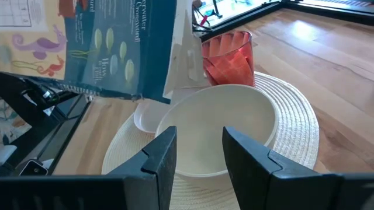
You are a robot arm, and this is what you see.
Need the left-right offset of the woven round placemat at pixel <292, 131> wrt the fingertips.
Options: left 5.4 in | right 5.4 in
right 5.4 in
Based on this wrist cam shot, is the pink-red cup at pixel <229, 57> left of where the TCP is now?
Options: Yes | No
No
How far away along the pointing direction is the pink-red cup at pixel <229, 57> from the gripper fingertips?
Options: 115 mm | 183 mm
183 mm
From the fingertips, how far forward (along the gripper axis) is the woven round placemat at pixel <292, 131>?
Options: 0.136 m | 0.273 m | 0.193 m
0.136 m
